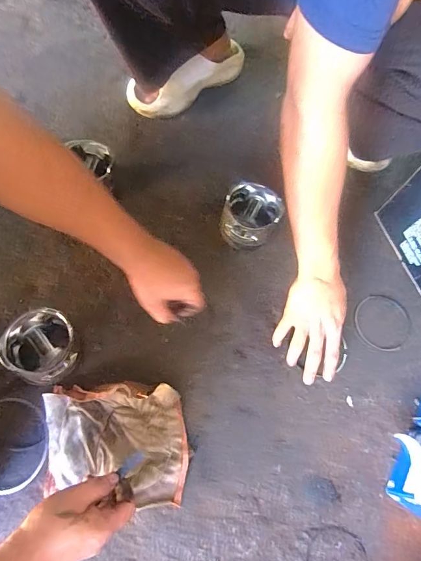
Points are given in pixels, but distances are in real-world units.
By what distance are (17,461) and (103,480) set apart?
6.47 inches

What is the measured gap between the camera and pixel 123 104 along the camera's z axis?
0.776 m

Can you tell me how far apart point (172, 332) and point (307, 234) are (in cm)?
25.8

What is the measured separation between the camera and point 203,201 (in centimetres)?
70.1

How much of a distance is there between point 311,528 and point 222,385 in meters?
0.227

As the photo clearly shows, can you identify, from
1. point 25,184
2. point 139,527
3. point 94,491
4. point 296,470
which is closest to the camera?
point 25,184

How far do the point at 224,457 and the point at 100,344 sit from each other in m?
0.250

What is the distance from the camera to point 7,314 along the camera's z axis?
57.9 centimetres

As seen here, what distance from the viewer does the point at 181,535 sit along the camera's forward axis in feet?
1.599

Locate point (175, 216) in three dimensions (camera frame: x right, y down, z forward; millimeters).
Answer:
(-65, -116, 677)

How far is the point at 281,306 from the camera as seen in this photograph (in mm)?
632

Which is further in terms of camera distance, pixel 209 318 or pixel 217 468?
pixel 209 318

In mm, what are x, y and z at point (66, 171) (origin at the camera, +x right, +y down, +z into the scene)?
(-141, -106, 360)

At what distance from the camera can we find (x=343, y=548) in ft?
1.656

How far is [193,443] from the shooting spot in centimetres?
53.1

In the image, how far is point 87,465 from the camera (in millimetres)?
487

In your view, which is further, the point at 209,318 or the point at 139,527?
the point at 209,318

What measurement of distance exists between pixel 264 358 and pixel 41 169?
41.9cm

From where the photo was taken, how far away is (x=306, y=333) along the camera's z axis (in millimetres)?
548

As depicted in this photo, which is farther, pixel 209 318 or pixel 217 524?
pixel 209 318

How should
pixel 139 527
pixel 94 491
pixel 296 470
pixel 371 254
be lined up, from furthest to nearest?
pixel 371 254
pixel 296 470
pixel 139 527
pixel 94 491

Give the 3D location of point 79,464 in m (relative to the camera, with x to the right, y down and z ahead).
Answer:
(-0.175, 0.247, 0.486)

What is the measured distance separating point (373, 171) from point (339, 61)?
439 mm
